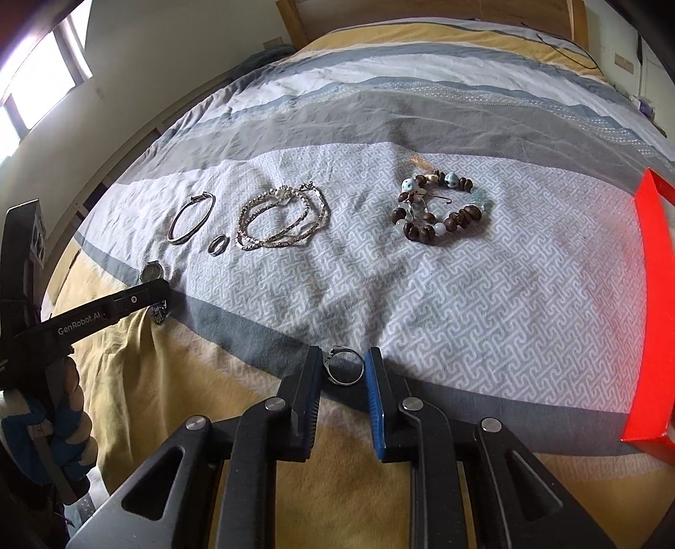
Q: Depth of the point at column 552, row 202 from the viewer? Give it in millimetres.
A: 134 millimetres.
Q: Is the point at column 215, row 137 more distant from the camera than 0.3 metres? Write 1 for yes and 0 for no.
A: 1
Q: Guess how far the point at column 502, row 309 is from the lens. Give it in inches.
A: 4.5 inches.
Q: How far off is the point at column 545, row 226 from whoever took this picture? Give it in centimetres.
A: 12.7 centimetres.
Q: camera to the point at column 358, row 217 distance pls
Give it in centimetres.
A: 16.8 centimetres.
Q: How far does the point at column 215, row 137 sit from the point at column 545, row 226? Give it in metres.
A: 0.533 metres.
